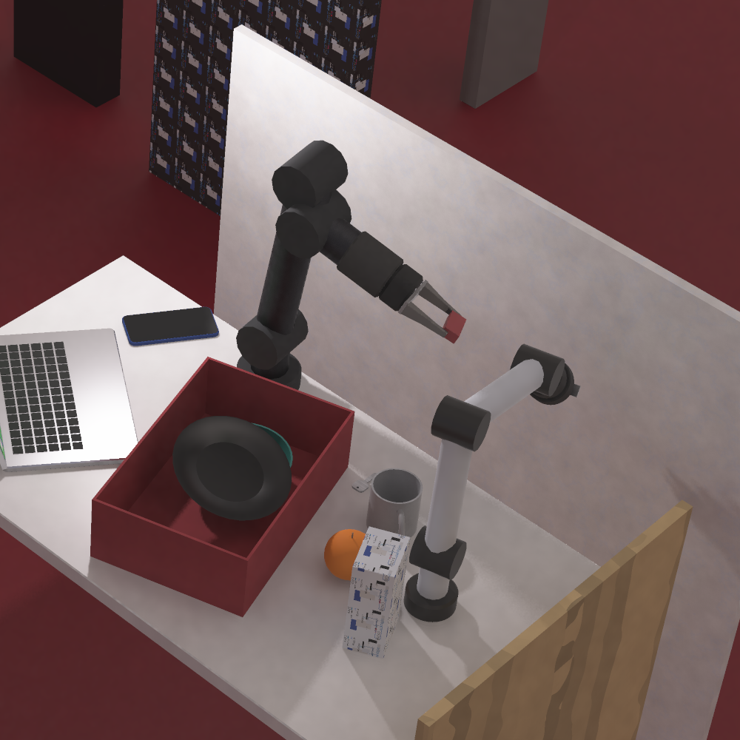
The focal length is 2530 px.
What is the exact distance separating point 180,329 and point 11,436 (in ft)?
1.287

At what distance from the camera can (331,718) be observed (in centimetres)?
365.8

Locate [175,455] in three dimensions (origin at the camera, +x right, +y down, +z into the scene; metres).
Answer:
(-0.299, 0.131, 3.877)

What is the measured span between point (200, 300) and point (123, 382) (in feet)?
4.980

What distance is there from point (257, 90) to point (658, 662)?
1.209 m

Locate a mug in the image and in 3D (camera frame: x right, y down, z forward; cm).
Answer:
(394, 502), at (3.9, 20.8, 399.4)

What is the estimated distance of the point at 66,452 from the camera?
4011mm

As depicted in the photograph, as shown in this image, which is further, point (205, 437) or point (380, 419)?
point (380, 419)

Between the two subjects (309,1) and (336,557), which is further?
(309,1)

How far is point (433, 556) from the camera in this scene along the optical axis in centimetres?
374.9

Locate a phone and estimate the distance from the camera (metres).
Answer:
[170, 326], 4.274 metres

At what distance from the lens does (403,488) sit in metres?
3.971

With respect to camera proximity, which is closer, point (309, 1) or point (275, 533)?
point (275, 533)

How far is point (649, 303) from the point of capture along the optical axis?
3992 millimetres

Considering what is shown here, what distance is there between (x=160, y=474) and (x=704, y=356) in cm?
87.6

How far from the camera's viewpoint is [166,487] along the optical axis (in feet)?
13.075

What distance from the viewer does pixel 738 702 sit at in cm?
489.1

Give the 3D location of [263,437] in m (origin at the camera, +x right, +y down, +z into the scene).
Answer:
(-0.167, 0.106, 3.959)

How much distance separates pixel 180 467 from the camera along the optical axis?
3.870m
